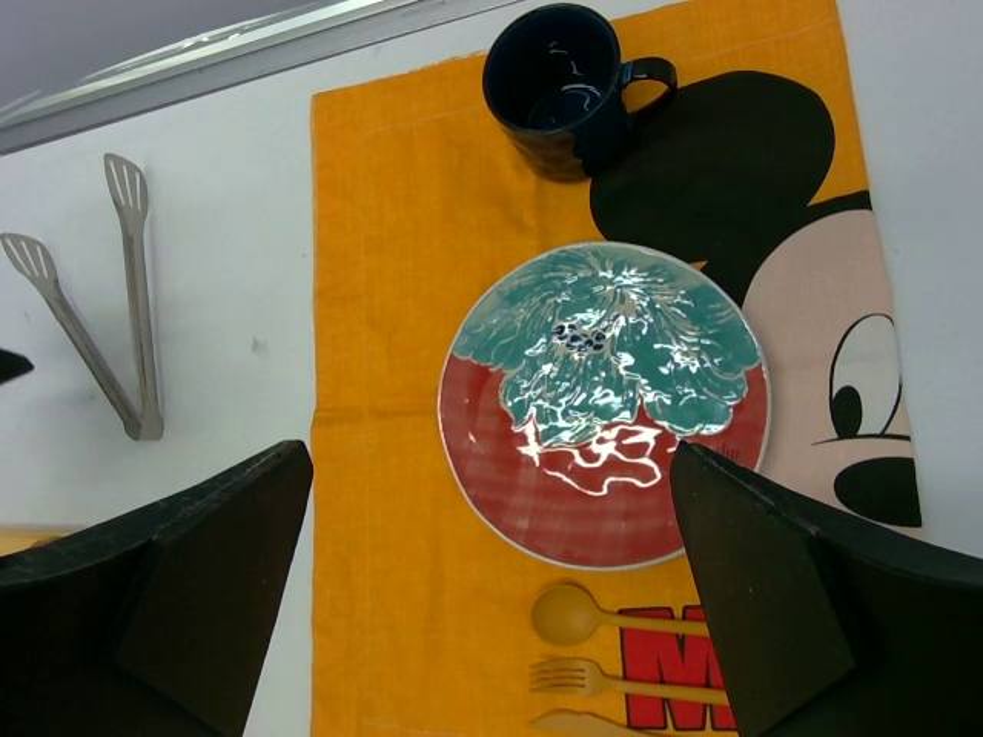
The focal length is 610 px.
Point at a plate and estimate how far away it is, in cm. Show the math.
Pixel: (605, 352)
Opposite edges: (491, 527), (708, 280)
Span in pixels = sqrt((708 - 491)^2 + (527 - 280)^2) = 329 px
Actual span: about 21.7 cm
Distance = focal length * actual span / span in pixels = 610 * 21.7 / 329 = 40.2 cm
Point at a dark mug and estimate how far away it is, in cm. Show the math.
Pixel: (555, 83)
Opposite edges: (506, 28), (628, 140)
Span in pixels = sqrt((628 - 506)^2 + (140 - 28)^2) = 166 px
Actual span: about 11.1 cm
Distance = focal length * actual span / span in pixels = 610 * 11.1 / 166 = 40.8 cm
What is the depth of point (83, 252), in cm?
60.5
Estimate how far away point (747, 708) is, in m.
0.10
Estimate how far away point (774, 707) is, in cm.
9.3
